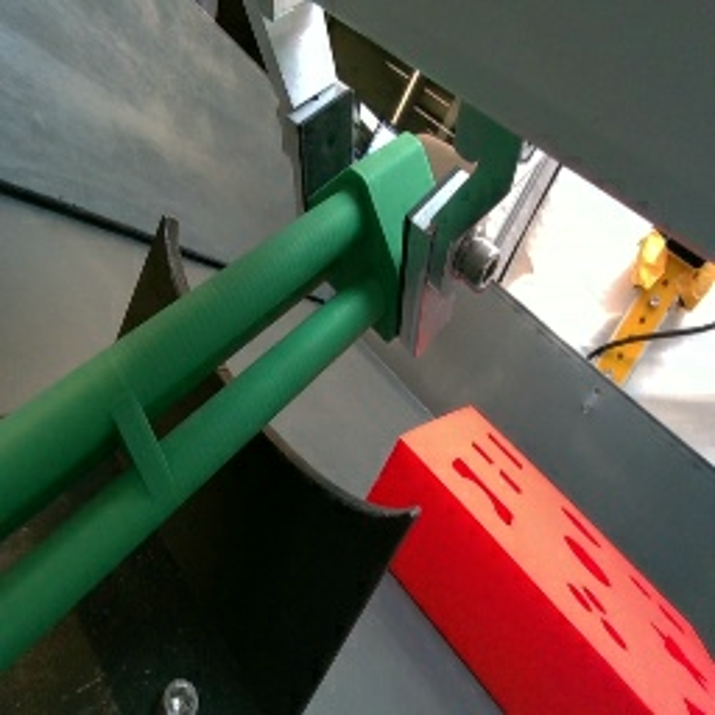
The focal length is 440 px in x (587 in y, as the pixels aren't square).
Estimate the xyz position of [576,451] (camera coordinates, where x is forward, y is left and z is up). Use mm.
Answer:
(479, -252, -78)

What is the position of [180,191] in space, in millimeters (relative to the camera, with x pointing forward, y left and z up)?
(386, 150, 111)

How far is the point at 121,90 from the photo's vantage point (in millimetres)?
344

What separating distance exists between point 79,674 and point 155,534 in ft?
0.147

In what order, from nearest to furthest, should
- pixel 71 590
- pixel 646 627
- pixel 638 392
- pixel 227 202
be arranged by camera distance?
1. pixel 71 590
2. pixel 646 627
3. pixel 227 202
4. pixel 638 392

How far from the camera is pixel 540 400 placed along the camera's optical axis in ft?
1.641

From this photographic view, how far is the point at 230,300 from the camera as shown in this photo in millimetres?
98

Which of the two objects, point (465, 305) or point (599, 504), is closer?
point (599, 504)

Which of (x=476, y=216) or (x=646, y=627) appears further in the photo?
(x=646, y=627)

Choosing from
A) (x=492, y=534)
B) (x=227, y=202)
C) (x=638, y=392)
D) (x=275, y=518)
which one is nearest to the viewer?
(x=275, y=518)

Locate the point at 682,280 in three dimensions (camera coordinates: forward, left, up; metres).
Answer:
(0.498, -0.385, 0.066)

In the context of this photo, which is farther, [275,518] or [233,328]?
[275,518]

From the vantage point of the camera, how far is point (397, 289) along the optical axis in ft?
0.392

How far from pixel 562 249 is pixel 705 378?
20.0 centimetres

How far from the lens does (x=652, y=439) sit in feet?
1.503

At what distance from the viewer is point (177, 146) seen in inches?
15.36

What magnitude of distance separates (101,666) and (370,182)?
117mm

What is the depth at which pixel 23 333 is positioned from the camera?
192 millimetres

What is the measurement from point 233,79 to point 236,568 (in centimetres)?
44.8

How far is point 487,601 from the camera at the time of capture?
0.719ft

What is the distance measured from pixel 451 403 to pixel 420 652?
1.114 ft

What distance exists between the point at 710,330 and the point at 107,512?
0.646 meters

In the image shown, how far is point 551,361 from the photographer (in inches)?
19.84
